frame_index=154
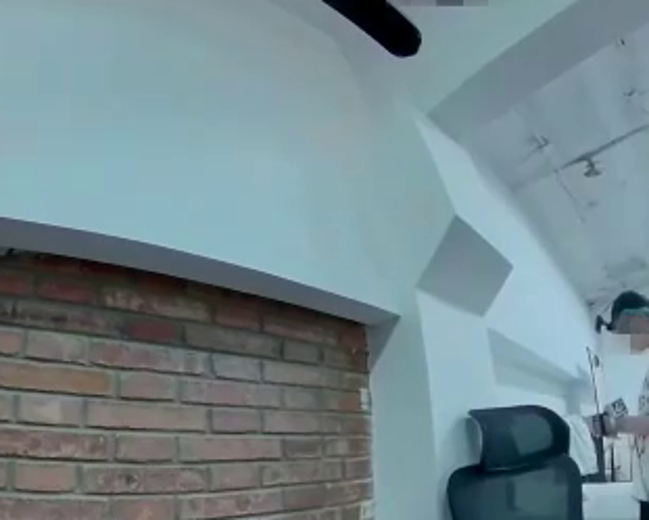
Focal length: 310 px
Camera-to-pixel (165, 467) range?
Depth: 41.8 cm.

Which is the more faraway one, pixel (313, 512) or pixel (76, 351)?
pixel (313, 512)

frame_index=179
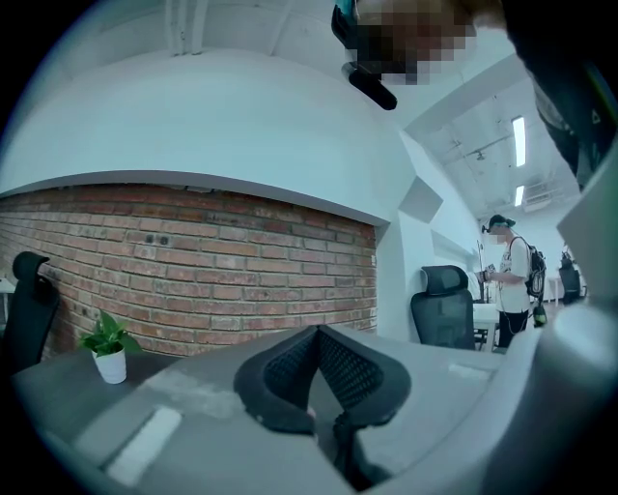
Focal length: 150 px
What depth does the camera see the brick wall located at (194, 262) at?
45.8 cm or so.

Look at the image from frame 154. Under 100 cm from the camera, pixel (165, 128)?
Yes.

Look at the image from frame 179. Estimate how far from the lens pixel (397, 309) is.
Roughly 65.0 cm.

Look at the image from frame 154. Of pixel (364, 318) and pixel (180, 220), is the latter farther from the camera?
No.

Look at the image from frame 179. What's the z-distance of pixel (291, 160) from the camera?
Its depth is about 55.3 cm.

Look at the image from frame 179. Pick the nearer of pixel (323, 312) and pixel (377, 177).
Going with pixel (323, 312).

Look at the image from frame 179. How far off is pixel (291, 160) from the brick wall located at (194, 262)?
About 55.6 cm apart.

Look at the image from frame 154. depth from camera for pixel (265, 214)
Its depth is about 69.0 cm.

